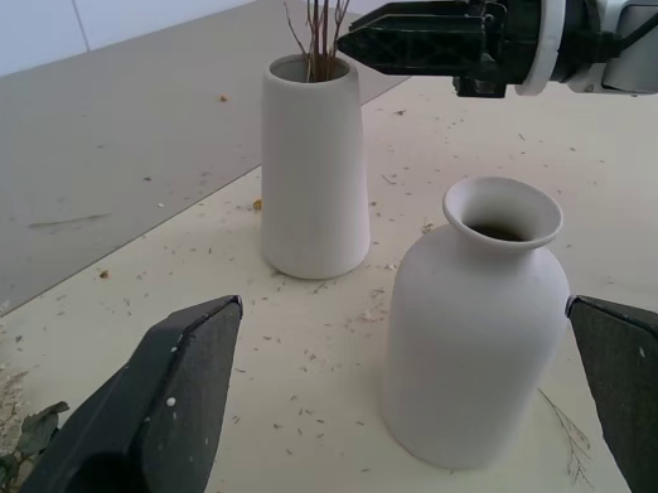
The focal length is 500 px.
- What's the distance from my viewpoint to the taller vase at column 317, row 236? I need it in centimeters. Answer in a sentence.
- The estimated depth of the taller vase at column 317, row 236 from the camera is 32.5 cm.
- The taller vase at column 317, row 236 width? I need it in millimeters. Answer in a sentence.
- The physical width of the taller vase at column 317, row 236 comes out to 65 mm.
